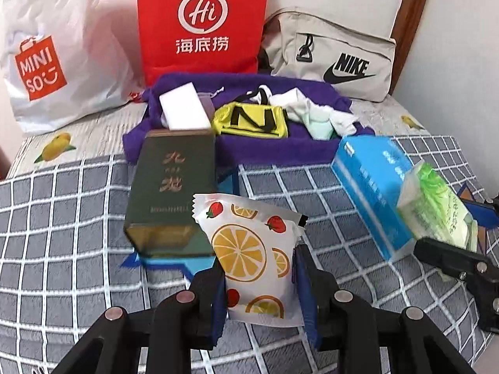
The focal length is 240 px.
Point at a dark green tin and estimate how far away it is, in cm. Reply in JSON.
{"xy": [168, 191], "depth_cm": 18.8}
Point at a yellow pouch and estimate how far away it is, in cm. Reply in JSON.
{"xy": [251, 120], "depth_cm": 33.7}
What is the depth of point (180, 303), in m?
0.073
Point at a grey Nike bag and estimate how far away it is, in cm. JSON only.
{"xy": [333, 56], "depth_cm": 42.7}
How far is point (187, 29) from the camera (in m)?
0.333
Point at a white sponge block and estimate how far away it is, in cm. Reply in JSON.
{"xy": [183, 110], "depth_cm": 28.5}
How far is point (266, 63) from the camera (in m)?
0.482
